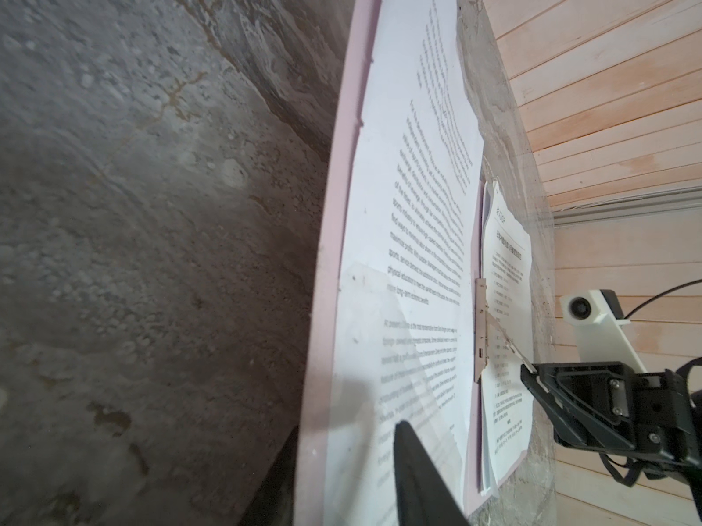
Q: I want to know how far the spot at pixel 313,98 is from the camera. [metres] Round it. Tell me briefly.
A: The spot at pixel 313,98 sits about 0.15 meters away.
Q: Which is farther away in this picture, the spot at pixel 69,23 or the spot at pixel 570,389? Tell me briefly.
A: I'd go with the spot at pixel 570,389.
Q: I'd like to know the distance between the spot at pixel 573,394 and the spot at pixel 644,39. [metres] Round it. Tell me briefly.
A: Just about 0.51 meters.
Q: Who's closer to the camera, the spot at pixel 92,416 or the spot at pixel 644,39? Tell me briefly.
A: The spot at pixel 92,416, it seems.
Q: Where along the depth axis is the spot at pixel 225,309, counting from the camera (metres)? Round it. Tell me briefly.
A: Looks like 0.11 meters.
